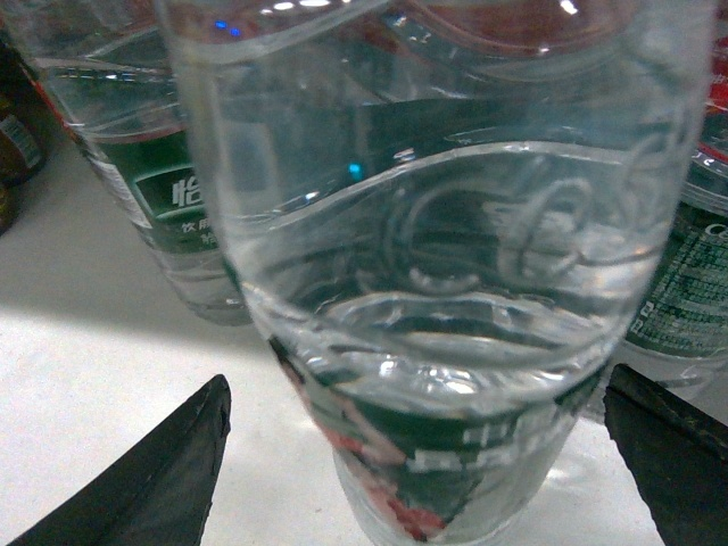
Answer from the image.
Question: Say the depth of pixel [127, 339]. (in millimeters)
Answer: 239 millimeters

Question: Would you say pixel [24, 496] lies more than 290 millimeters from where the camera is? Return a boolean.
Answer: false

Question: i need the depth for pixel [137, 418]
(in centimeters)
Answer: 21.0 centimeters

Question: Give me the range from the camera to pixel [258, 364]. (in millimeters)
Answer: 221 millimeters

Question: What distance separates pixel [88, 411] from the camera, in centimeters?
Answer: 21.4 centimeters

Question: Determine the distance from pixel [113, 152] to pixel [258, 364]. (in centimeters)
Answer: 11.2 centimeters

